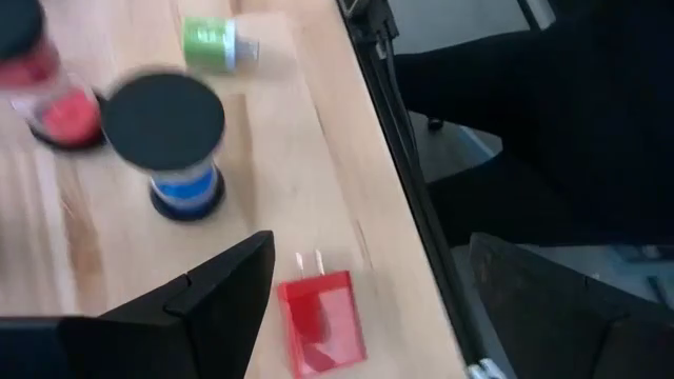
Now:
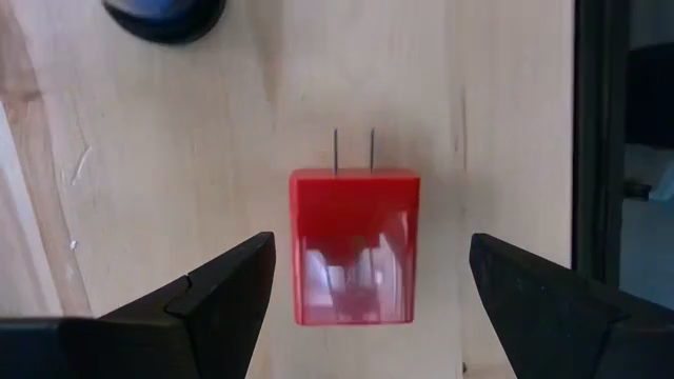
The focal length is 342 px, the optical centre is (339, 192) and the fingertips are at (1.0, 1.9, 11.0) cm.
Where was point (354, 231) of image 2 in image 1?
[321, 308]
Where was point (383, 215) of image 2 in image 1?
[334, 294]
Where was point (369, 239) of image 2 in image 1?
[329, 311]
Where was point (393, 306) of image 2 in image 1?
[351, 351]
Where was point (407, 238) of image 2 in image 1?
[350, 306]
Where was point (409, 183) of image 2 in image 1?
[343, 273]
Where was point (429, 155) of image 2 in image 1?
[350, 262]
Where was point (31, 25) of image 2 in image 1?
[100, 223]
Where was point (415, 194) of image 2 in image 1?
[348, 279]
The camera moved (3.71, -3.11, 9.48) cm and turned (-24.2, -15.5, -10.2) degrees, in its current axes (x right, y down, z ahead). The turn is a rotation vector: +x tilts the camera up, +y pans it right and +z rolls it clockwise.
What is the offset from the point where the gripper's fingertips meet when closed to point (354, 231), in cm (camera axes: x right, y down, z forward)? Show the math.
In image 1: (321, 308)
Lens distortion: small
Corrected for the turn = (321, 308) rotated by (24.2, 15.5, 10.2) degrees = (407, 163)
Shift in y = 163 - 231 = -68 px
Pixels from centre = 163 - 192 = -29 px
Depth = (focal length * move down - pixels from centre * move ahead) / shift = (342 * (-3.11) - (-29) * 9.48) / (-68) = (-1063.62 - (-274.92)) / (-68) = -788.7 / (-68) = 11.6 cm
Right of the camera = (x - centre x) * depth / focal length = (354 - 339) * 11.6 / 342 = 0.5 cm
Down from the camera = (y - centre y) * depth / focal length = (231 - 192) * 11.6 / 342 = 1.3 cm
Offset = (right, down, depth) - fingertips = (0.5, 1.3, 11.6) - (1.0, 1.9, 11.0) = (-0.5, -0.6, 0.6) cm
Is that point where the fingertips would close? maybe
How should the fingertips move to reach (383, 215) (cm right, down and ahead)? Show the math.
In image 1: (334, 294)
Lens distortion: small
Corrected for the turn = (334, 294) rotated by (24.2, 15.5, 10.2) degrees = (423, 153)
Shift in y = 153 - 215 = -62 px
Pixels from centre = 153 - 192 = -39 px
Depth = (focal length * move down - pixels from centre * move ahead) / shift = (342 * (-3.11) - (-39) * 9.48) / (-62) = (-1063.62 - (-369.72)) / (-62) = -693.9 / (-62) = 11.2 cm
Right of the camera = (x - centre x) * depth / focal length = (383 - 339) * 11.2 / 342 = 1.4 cm
Down from the camera = (y - centre y) * depth / focal length = (215 - 192) * 11.2 / 342 = 0.8 cm
Offset = (right, down, depth) - fingertips = (1.4, 0.8, 11.2) - (1.0, 1.9, 11.0) = (0.4, -1.1, 0.2) cm
Is that point where the fingertips would close? maybe
